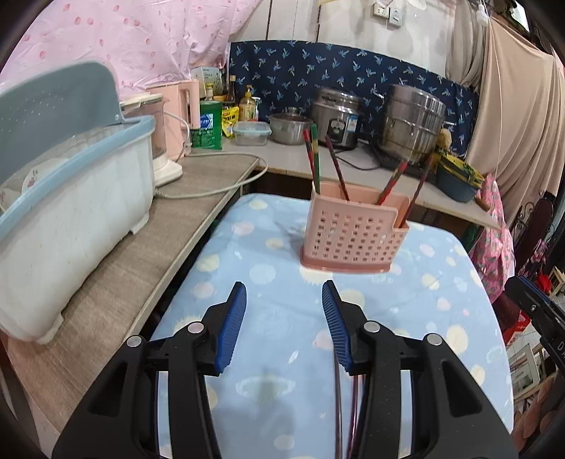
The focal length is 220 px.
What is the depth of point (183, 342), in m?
0.07
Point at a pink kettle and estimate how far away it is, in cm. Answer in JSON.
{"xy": [180, 105], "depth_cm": 50.0}
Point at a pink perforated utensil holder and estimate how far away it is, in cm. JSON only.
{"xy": [353, 240], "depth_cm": 35.4}
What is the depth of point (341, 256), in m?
0.37
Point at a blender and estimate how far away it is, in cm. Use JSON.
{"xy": [159, 148], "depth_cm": 47.3}
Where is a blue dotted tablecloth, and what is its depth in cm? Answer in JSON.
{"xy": [430, 303], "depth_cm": 33.6}
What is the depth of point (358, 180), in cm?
65.9
